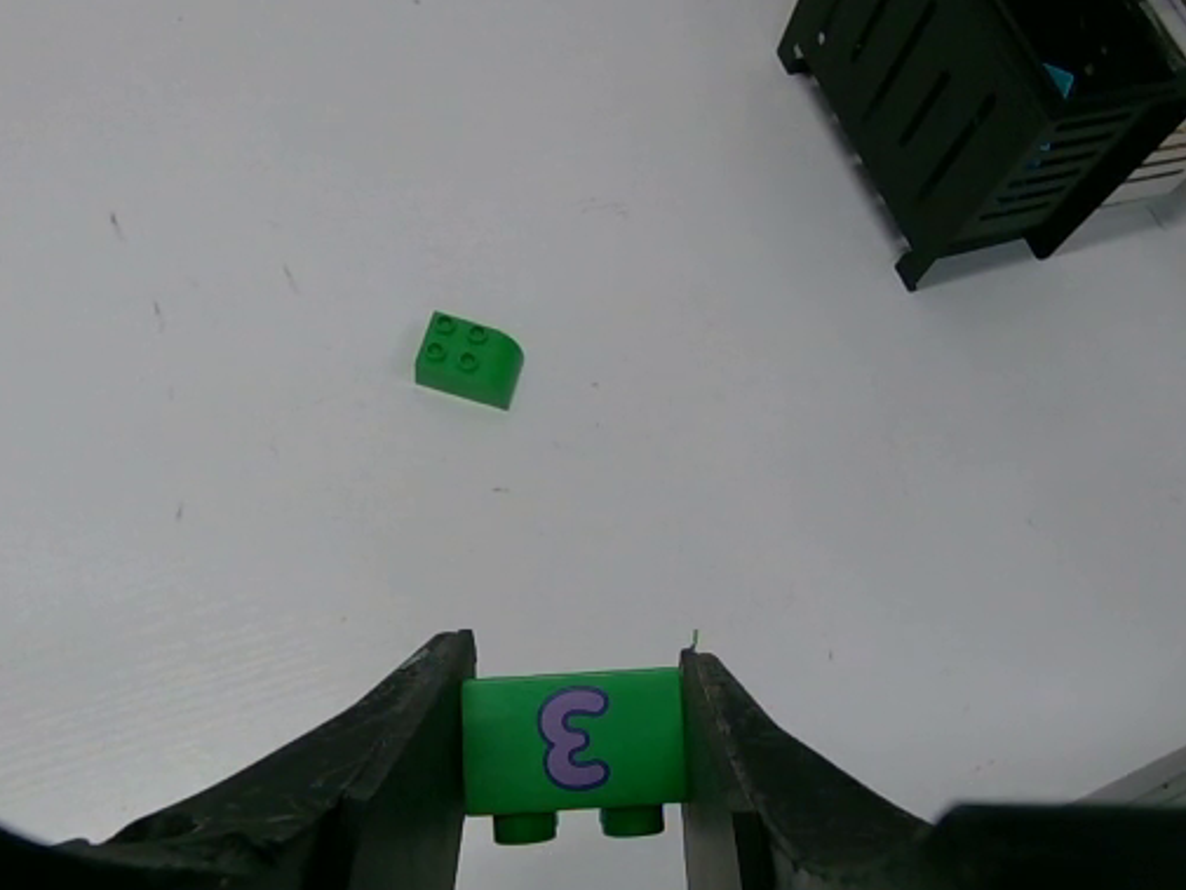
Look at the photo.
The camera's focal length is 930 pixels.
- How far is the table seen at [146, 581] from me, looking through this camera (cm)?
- 39 centimetres
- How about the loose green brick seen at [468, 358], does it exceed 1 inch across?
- Yes
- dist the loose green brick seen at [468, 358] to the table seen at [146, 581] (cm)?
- 17 centimetres
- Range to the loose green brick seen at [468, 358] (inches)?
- 17 inches
